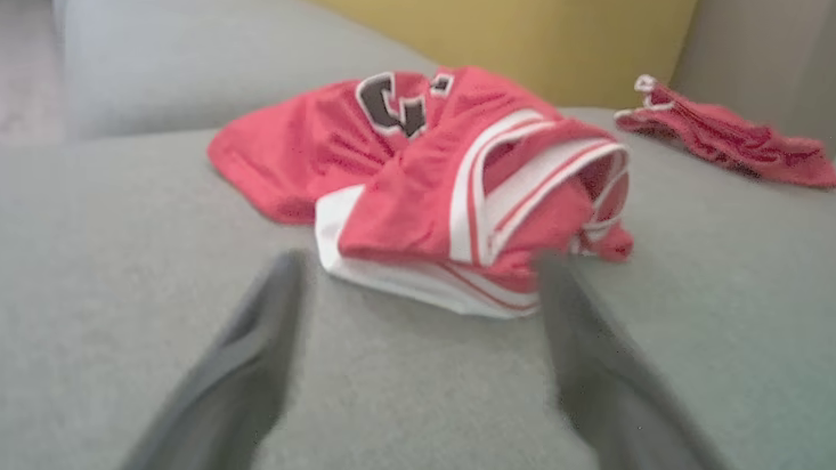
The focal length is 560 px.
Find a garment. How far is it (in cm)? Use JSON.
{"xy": [443, 177], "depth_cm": 26.2}
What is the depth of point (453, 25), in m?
1.00
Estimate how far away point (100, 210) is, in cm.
31.0
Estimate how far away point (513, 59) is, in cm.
87.7
